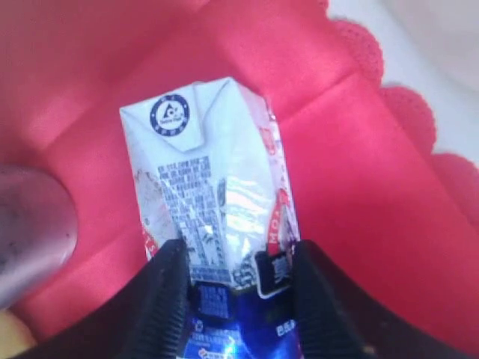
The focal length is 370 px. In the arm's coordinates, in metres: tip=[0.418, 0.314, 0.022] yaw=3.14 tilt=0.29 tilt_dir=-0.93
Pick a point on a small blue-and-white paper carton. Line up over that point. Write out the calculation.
Small blue-and-white paper carton: pixel (212, 186)
Going straight down, the gripper lands at: (242, 268)
Gap right in the picture ≈ -0.007 m
Gap up in the picture ≈ 0.029 m
Picture right, in the arm's axes = (cos(yaw), sin(yaw)) = (cos(3.14), sin(3.14)) = (-1.000, 0.002)
Picture up, in the arm's axes = (-sin(yaw), cos(yaw)) = (-0.002, -1.000)
Move = gap right × picture right + gap up × picture up = -0.007 × (-1.000, 0.002) + 0.029 × (-0.002, -1.000) = (0.007, -0.029) m
Goal = tip + move = (0.418, 0.314) + (0.007, -0.029) = (0.425, 0.285) m
Length of the move = √(0.007² + (-0.029)²) = 0.030 m
Already lined up (within 0.02 m)? 0.030 ≥ 0.02, so no
